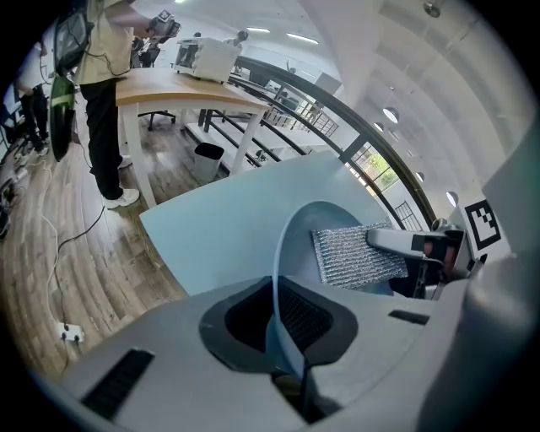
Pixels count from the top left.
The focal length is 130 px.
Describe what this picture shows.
A wide-angle view from a gripper shows a blue-grey dish and a textured grey scrubbing pad over a light blue table, with a person standing by a wooden-topped table in a bright room with a wood floor.
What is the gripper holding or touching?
A blue-grey plate or shallow bowl
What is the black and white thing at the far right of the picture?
It is a square printed marker with a black and white pattern.
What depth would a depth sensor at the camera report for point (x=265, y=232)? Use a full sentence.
From where the picture was taken, point (x=265, y=232) is about 14.7 centimetres away.
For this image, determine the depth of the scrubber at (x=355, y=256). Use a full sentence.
From the lens, the scrubber at (x=355, y=256) is about 14.9 centimetres away.
